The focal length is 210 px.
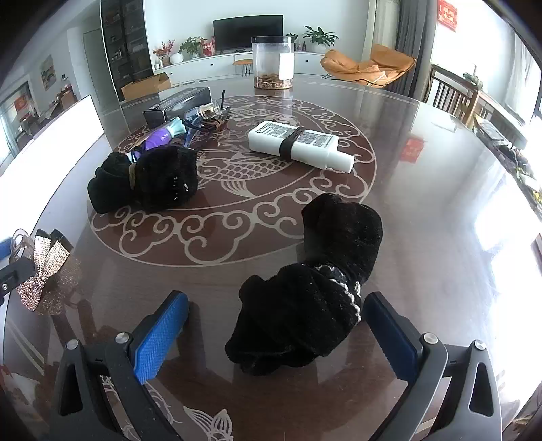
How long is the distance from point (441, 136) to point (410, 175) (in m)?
0.232

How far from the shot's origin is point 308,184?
0.179 metres

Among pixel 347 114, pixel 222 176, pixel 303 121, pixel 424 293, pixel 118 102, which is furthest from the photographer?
pixel 118 102

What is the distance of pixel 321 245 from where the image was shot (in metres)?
0.111

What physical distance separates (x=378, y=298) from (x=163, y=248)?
14.7cm

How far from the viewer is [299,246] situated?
14.2 centimetres

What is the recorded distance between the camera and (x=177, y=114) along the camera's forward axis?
0.839 ft

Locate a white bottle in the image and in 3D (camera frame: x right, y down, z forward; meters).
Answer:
(298, 144), at (0.023, -0.084, 0.184)

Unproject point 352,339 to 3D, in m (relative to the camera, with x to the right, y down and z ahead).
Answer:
(0.046, 0.061, 0.105)

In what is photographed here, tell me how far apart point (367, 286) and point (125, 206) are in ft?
0.725

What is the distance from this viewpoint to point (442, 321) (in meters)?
0.103

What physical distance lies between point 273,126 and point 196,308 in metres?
0.194

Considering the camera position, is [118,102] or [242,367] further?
[118,102]

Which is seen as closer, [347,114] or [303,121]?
[303,121]

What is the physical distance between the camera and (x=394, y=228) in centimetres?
15.1

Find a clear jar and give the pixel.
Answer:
(272, 62)

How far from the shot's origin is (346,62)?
4.720 feet

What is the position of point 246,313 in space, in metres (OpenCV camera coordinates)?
(-0.012, 0.037, 0.091)

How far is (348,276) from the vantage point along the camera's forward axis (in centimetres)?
9.8
